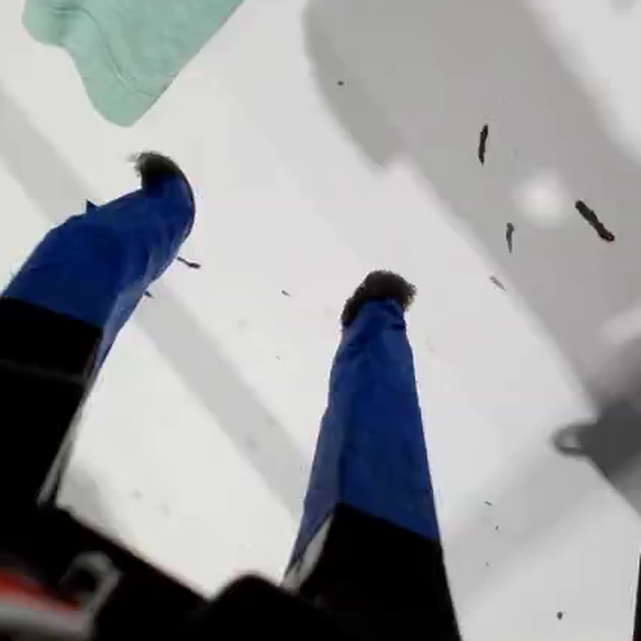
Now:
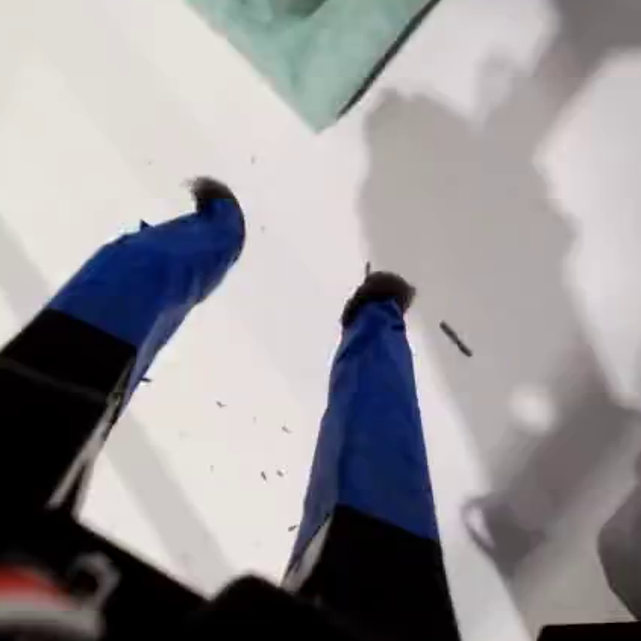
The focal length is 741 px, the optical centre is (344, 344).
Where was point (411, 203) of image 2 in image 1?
[534, 58]
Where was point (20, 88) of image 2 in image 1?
out of view
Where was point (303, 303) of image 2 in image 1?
[389, 192]
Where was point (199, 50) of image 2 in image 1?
out of view
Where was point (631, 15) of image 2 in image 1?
out of view
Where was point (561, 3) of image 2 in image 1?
out of view
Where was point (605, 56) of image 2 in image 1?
out of view
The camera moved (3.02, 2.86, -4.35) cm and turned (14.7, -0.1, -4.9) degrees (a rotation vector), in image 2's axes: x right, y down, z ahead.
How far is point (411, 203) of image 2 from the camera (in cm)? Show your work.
Same point in image 1: (534, 58)
Lens distortion: small
Corrected for the turn = (534, 58) rotated by (-14.7, 0.1, 4.9) degrees = (539, 276)
Parallax in x = 539 − 411 = 128 px
Pixels from centre = 539 − 344 = 195 px
Depth = (focal length × move right − pixels from centre × move ahead) / parallax = (741 × 3.02 − 195 × (-4.35)) / 128 = (2237.82 − (-848.25)) / 128 = 3086.07 / 128 = 24.1 cm
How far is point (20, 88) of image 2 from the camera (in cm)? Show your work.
Same point in image 1: out of view, so can't triangulate
Depth by eye ≈ 30.4 cm
